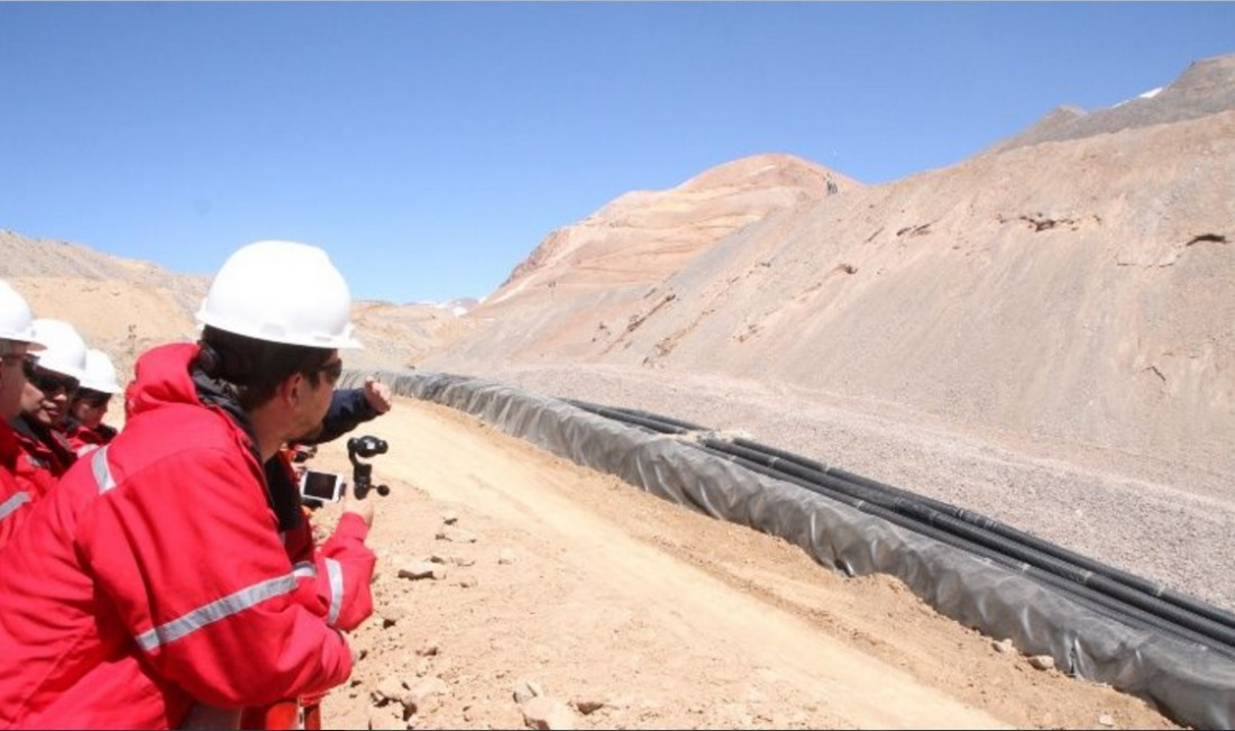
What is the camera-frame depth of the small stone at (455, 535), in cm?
607.8
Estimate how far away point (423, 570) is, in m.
5.238
